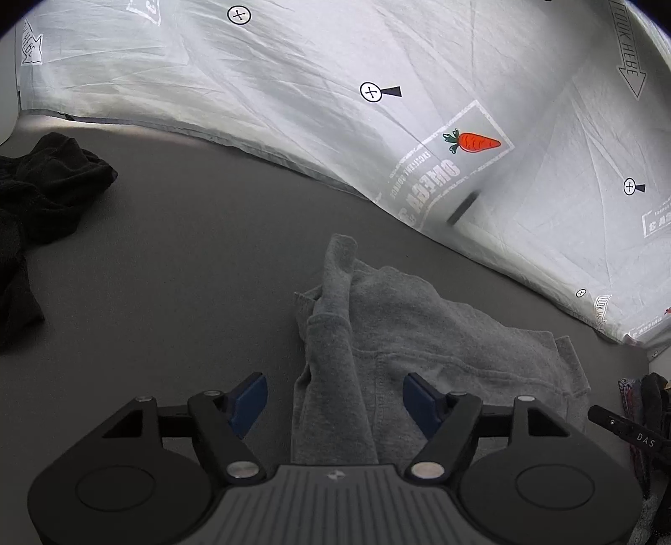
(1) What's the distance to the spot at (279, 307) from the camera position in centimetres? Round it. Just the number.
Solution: 25
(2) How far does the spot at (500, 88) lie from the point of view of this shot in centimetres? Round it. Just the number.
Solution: 26
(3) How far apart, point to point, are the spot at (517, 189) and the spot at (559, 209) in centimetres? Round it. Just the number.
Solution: 8
